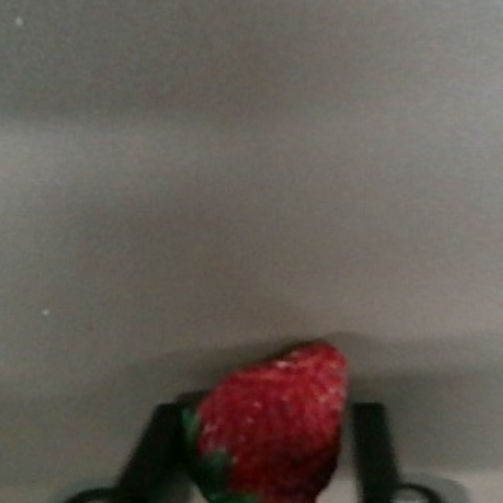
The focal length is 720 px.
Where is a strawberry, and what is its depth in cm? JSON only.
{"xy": [263, 435], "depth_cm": 13.3}
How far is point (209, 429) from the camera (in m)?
0.135
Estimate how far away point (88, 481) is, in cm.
15.7
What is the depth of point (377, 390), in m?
0.153
